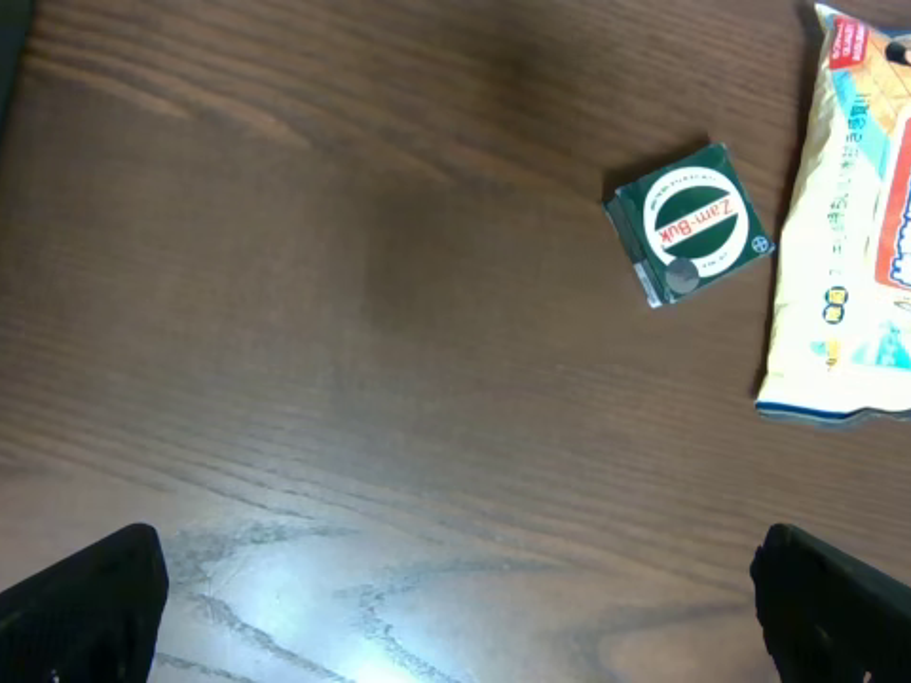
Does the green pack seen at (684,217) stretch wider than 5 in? No.
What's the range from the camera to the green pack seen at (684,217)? 304 mm.
